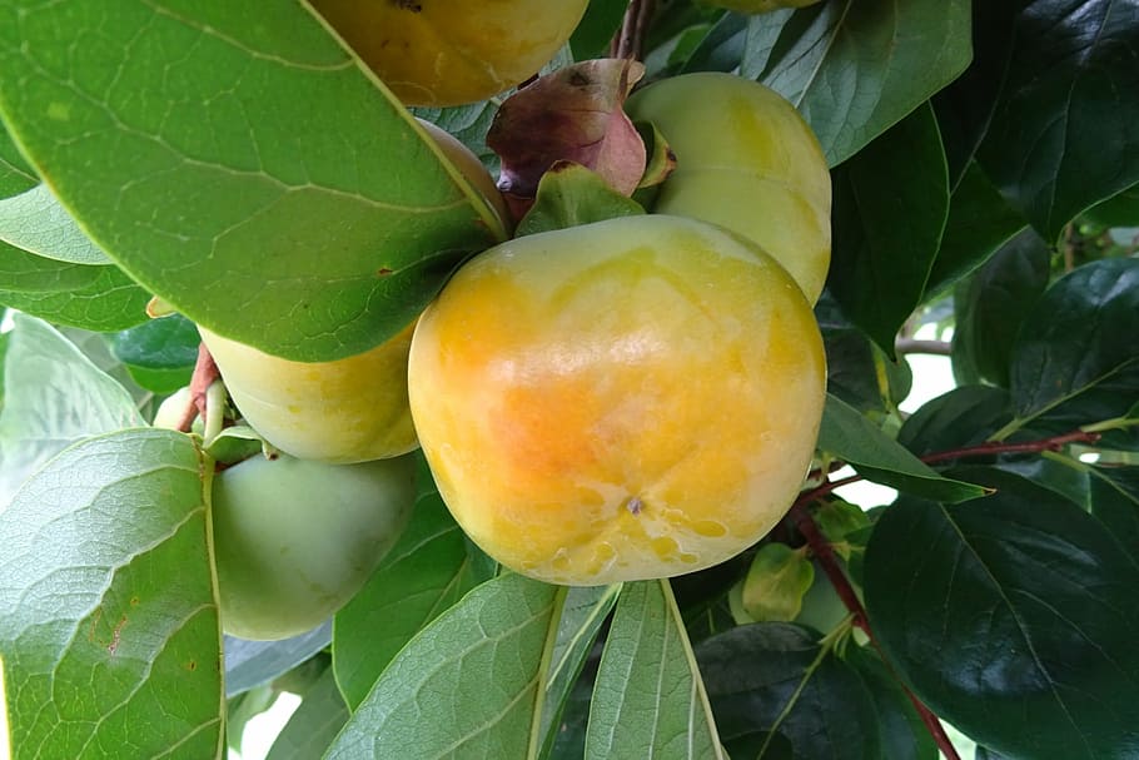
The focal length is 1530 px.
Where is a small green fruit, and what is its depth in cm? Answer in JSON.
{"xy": [302, 539], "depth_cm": 35.4}
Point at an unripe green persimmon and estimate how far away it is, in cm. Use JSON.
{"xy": [618, 400], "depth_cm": 24.4}
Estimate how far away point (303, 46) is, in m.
0.238
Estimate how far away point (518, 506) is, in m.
0.251
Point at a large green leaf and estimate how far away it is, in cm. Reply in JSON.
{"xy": [888, 225], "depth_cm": 36.6}
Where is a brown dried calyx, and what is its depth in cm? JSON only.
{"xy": [570, 129], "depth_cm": 28.7}
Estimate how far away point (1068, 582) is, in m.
0.411
